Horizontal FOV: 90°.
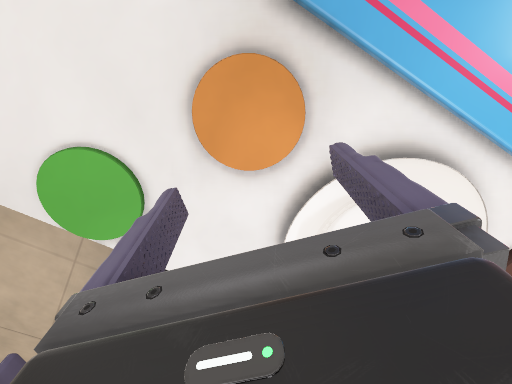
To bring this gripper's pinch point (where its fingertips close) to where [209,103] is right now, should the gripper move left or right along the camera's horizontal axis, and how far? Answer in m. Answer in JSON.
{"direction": "left", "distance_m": 0.035}

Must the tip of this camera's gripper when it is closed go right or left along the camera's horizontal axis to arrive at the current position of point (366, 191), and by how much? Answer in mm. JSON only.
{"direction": "right", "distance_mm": 54}

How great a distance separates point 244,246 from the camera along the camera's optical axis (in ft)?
0.87

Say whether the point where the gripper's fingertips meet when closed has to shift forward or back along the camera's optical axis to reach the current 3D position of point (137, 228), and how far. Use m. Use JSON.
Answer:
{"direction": "back", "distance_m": 0.047}

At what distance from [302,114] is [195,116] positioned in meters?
0.08

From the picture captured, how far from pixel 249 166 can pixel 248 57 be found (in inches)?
3.23

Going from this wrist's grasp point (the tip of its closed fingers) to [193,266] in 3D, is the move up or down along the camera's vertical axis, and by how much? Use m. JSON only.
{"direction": "down", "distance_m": 0.030}

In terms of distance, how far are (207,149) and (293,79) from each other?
86 millimetres

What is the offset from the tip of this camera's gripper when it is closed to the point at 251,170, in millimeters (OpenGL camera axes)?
(-3, 11, -33)

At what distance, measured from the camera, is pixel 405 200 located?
0.10 m

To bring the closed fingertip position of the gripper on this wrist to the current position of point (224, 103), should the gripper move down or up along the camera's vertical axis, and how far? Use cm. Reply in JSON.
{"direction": "up", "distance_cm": 6.0}

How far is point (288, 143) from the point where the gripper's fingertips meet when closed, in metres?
0.05

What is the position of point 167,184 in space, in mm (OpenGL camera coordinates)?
(-81, 7, -234)

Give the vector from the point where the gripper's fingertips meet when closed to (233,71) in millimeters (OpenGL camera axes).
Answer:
(-16, 81, -2)

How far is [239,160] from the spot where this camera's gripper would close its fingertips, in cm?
3.8

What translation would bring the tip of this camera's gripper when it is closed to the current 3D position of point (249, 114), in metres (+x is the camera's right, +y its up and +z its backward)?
(-0.004, 0.053, -0.015)

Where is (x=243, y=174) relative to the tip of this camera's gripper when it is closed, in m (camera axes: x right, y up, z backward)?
(-0.011, 0.008, -0.046)

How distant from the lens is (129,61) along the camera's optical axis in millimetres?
193

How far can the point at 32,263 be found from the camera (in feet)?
3.82

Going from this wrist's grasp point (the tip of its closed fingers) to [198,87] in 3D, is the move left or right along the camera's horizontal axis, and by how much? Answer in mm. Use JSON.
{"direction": "left", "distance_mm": 42}
